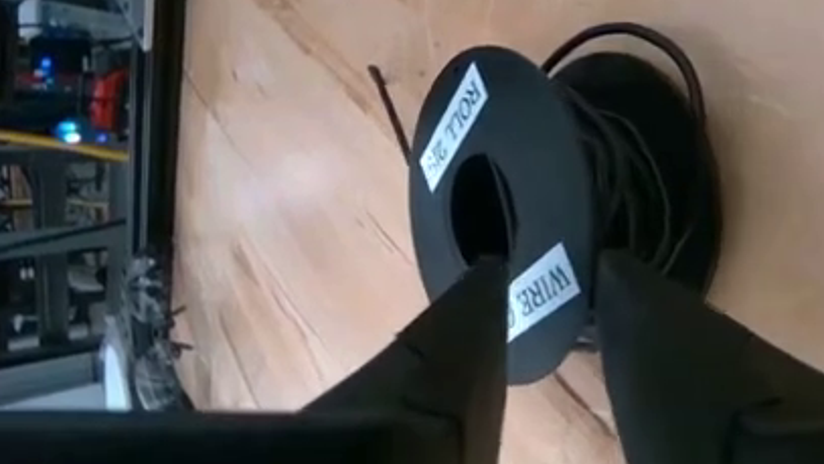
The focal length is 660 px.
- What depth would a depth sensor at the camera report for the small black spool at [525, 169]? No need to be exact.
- Roughly 0.12 metres from the viewpoint.
